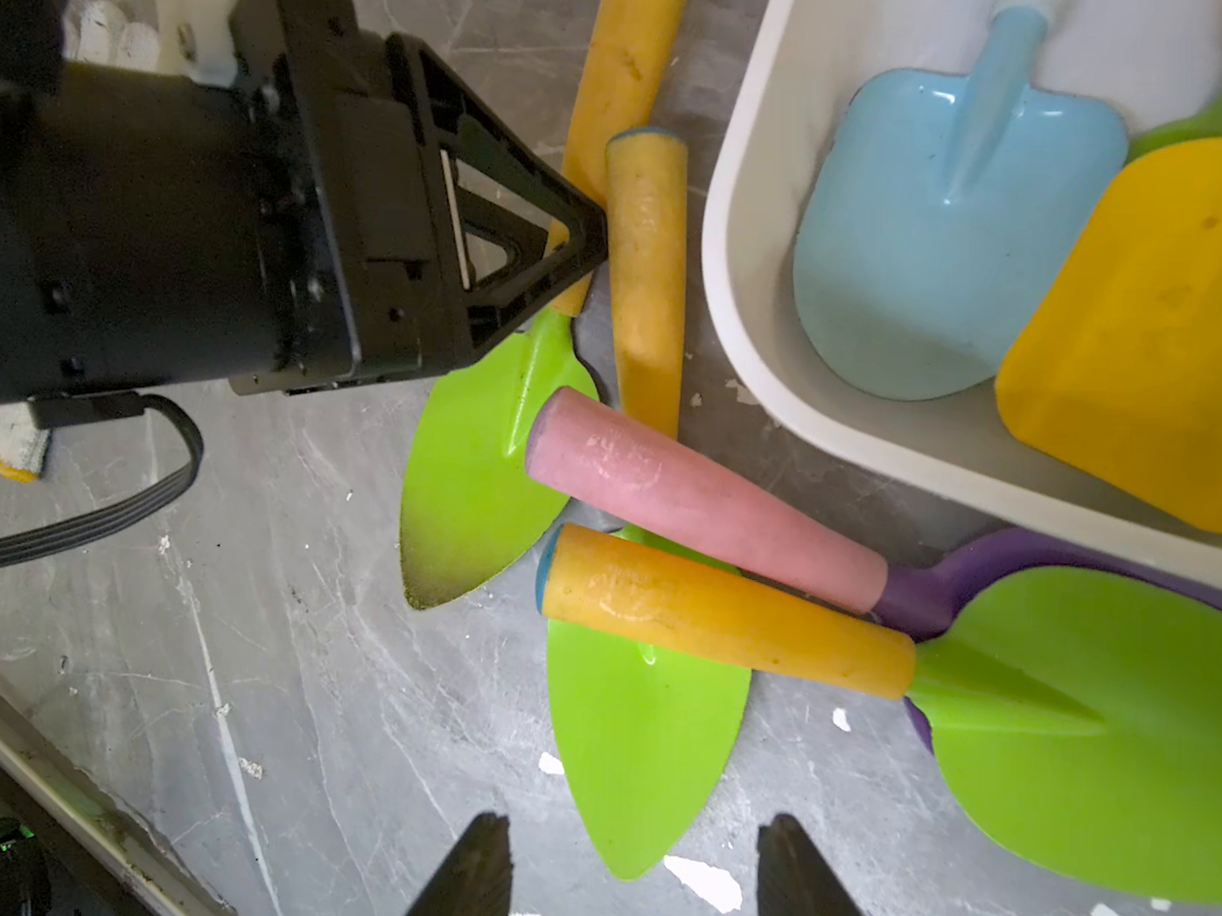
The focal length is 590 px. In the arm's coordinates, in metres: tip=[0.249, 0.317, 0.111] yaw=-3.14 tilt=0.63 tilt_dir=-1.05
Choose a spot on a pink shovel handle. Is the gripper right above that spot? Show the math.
Pink shovel handle: at (608, 460)
Spot straight below the gripper: (723, 705)
Gap right in the picture ≈ -0.021 m
Gap up in the picture ≈ 0.067 m
Picture right, in the arm's axes = (cos(yaw), sin(yaw)) = (cos(-3.14), sin(-3.14)) = (-1.000, -0.002)
Picture up, in the arm's axes = (-sin(yaw), cos(yaw)) = (0.002, -1.000)
Move = gap right · picture right + gap up · picture up = -0.021 · (-1.000, -0.002) + 0.067 · (0.002, -1.000) = (0.021, -0.067) m
New position = tip + move = (0.249, 0.317) + (0.021, -0.067) = (0.270, 0.250) m
Length of the move = √(0.021² + (-0.067)²) = 0.070 m
Lined up (within 0.02 m)? 0.070 ≥ 0.02, so no
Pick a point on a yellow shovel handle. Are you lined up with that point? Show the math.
Yellow shovel handle: at (619, 588)
Spot straight below the gripper: (723, 705)
Gap right in the picture ≈ -0.020 m
Gap up in the picture ≈ 0.036 m
Picture right, in the arm's axes = (cos(yaw), sin(yaw)) = (cos(-3.14), sin(-3.14)) = (-1.000, -0.002)
Picture up, in the arm's axes = (-sin(yaw), cos(yaw)) = (0.002, -1.000)
Move = gap right · picture right + gap up · picture up = -0.020 · (-1.000, -0.002) + 0.036 · (0.002, -1.000) = (0.020, -0.036) m
New position = tip + move = (0.249, 0.317) + (0.020, -0.036) = (0.269, 0.281) m
Length of the move = √(0.020² + (-0.036)²) = 0.041 m
Lined up (within 0.02 m)? 0.041 ≥ 0.02, so no
